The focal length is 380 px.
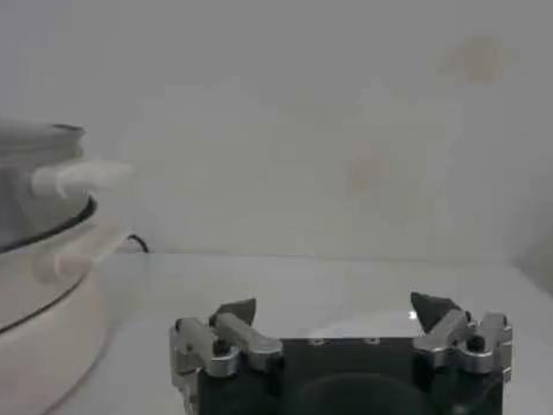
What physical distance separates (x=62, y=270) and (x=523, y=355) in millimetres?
432

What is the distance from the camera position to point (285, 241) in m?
0.634

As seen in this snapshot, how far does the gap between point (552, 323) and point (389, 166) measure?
0.302 meters

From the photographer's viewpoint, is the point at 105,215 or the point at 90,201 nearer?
the point at 90,201

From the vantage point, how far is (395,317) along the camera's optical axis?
41.5cm

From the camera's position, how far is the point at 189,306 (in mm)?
492

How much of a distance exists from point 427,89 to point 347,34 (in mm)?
141

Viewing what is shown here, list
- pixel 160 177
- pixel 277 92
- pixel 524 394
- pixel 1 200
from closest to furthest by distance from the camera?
1. pixel 1 200
2. pixel 524 394
3. pixel 277 92
4. pixel 160 177

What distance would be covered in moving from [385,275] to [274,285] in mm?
168

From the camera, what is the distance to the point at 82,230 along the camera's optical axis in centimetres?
33.2

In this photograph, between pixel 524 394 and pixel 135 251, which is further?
pixel 135 251

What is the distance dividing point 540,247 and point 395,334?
377 millimetres

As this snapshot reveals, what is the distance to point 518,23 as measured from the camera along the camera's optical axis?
1.659 feet

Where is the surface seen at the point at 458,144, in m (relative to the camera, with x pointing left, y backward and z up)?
(-0.281, -0.560, 0.097)

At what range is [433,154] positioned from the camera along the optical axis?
0.569 m

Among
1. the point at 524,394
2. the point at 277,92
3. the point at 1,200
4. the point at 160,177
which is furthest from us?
the point at 160,177

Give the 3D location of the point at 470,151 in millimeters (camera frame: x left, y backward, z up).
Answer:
(-300, -561, 87)

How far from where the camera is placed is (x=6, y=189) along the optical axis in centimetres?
27.1

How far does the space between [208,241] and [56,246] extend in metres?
0.353

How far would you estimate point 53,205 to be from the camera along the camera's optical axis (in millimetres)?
303

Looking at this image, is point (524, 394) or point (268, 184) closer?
point (524, 394)

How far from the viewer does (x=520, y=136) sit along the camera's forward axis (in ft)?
1.790

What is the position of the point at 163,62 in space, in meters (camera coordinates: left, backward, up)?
(0.164, -0.578, 0.212)
